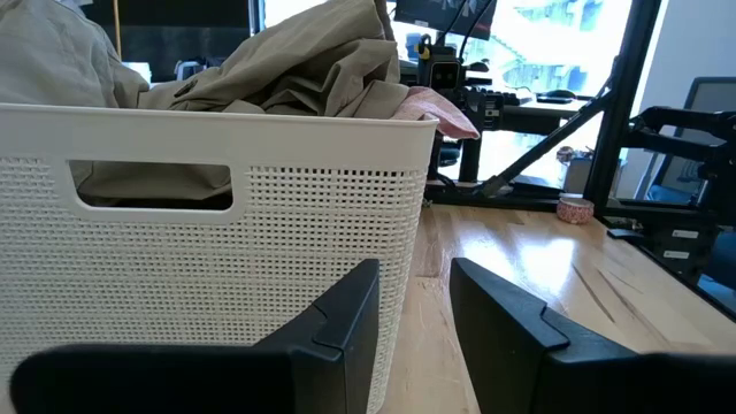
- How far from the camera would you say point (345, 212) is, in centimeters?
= 19.4
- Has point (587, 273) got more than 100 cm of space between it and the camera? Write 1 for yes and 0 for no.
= 0
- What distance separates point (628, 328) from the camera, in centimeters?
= 44.7
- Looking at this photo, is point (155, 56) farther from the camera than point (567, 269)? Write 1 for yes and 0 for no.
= 1
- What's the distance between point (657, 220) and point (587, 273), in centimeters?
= 37.6
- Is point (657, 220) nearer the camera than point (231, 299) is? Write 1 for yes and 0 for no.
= 0
